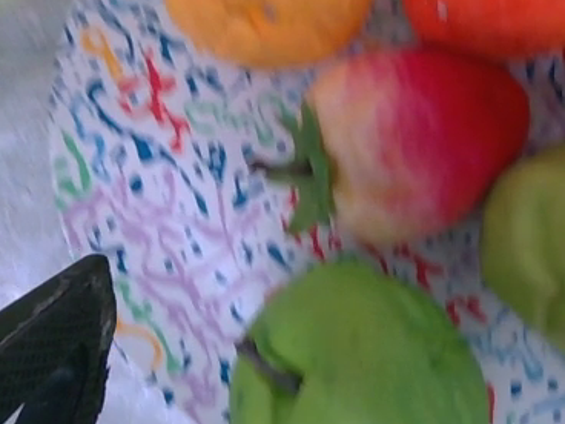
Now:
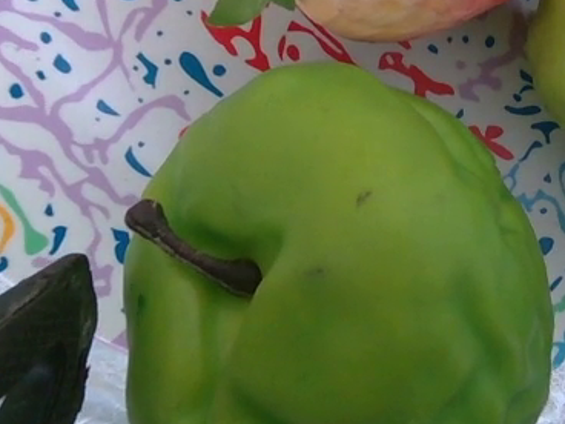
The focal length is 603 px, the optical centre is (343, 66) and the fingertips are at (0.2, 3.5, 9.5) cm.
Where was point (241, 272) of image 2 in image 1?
[293, 378]
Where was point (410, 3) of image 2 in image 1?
[391, 228]
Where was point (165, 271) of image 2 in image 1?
[252, 378]
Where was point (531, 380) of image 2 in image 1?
out of view
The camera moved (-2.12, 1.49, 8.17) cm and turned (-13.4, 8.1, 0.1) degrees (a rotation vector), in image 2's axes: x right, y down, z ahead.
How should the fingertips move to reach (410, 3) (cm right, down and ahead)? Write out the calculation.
Same point in image 1: (391, 228)
Lens distortion: small
Corrected for the turn = (391, 228) rotated by (13.4, -8.1, -0.1) degrees = (305, 83)
Shift in x = 305 - 410 = -105 px
Pixels from centre = 305 - 343 = -38 px
Depth = (focal length × move right - pixels from centre × move ahead) / shift = (603 × (-2.12) - (-38) × 8.17) / (-105) = (-1278.36 - (-310.46)) / (-105) = -967.9 / (-105) = 9.2 cm
Right of the camera = (x - centre x) × depth / focal length = (410 - 343) × 9.2 / 603 = 1.0 cm
Down from the camera = (y - centre y) × depth / focal length = (3 - 66) × 9.2 / 603 = -1.0 cm
From the fingertips = (right, down, depth) - fingertips = (1.0, -1.0, 9.2) - (0.2, 3.5, 9.5) = (0.8, -4.5, -0.3) cm
If I closed now, would that point be between the fingertips? no
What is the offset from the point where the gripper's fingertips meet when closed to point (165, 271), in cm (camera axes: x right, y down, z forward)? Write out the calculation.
Same point in image 1: (252, 378)
Lens distortion: too large to triangulate
Depth ≈ 8.5 cm
Right of the camera = (x - centre x) × depth / focal length = (165 - 343) × 8.5 / 603 = -2.5 cm
Down from the camera = (y - centre y) × depth / focal length = (271 - 66) × 8.5 / 603 = 2.9 cm
From the fingertips = (right, down, depth) - fingertips = (-2.5, 2.9, 8.5) - (0.2, 3.5, 9.5) = (-2.7, -0.6, -1.0) cm
If I closed now, would that point be between the fingertips? maybe
